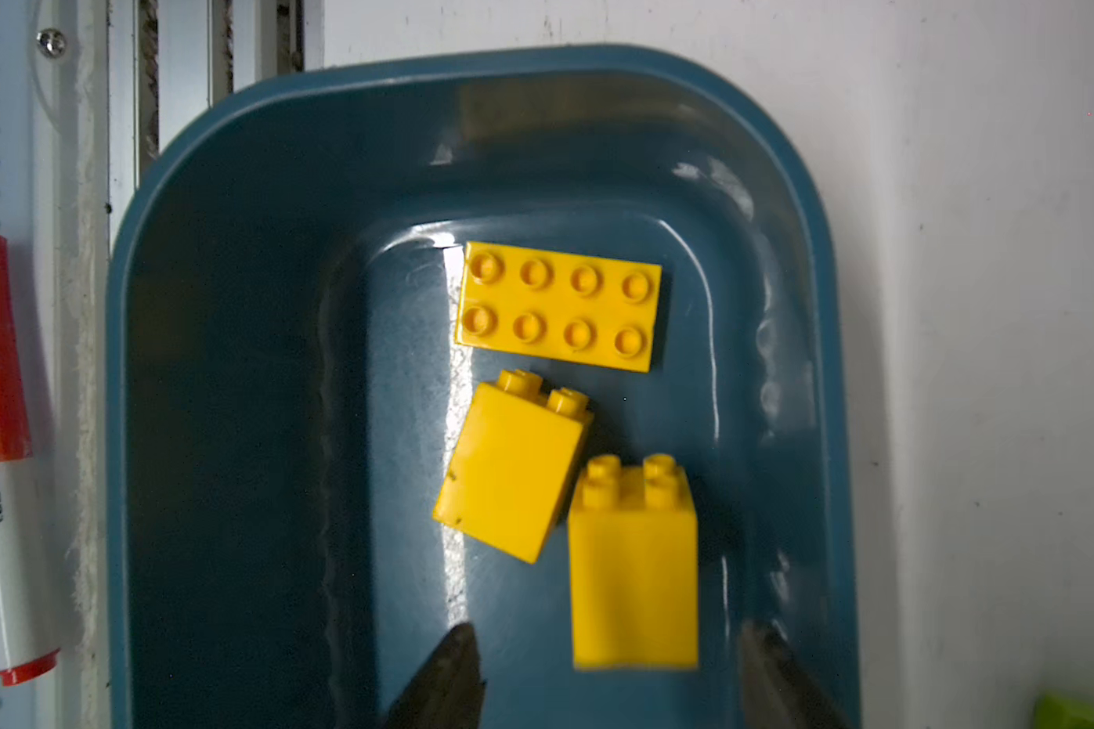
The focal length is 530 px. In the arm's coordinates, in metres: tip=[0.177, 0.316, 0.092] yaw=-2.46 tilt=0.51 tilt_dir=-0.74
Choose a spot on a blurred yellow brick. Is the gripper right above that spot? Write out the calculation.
Blurred yellow brick: pixel (632, 560)
Where the gripper would land: (610, 571)
Error right in the picture ≈ 0.005 m
Error up in the picture ≈ 0.003 m
Picture right, in the arm's axes = (cos(yaw), sin(yaw)) = (cos(-2.46), sin(-2.46)) = (-0.777, -0.630)
Picture up, in the arm's axes = (-sin(yaw), cos(yaw)) = (0.630, -0.777)
Move = error right × picture right + error up × picture up = 0.005 × (-0.777, -0.630) + 0.003 × (0.630, -0.777) = (-0.002, -0.005) m
Target = tip + move = (0.177, 0.316) + (-0.002, -0.005) = (0.175, 0.311) m
Length of the move = √((-0.002)² + (-0.005)²) = 0.005 m
Lined up (within 0.02 m)? 0.005 < 0.02, so yes
